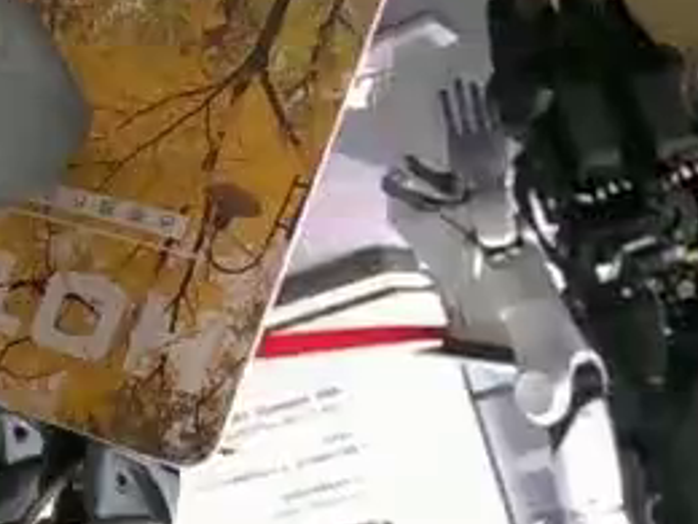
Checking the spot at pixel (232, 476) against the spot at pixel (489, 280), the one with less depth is the spot at pixel (489, 280).
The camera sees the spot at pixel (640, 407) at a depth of 1.89 metres.
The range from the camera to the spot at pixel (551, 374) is 1.78 metres.
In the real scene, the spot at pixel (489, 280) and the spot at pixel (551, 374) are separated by 0.17 metres, point to point.
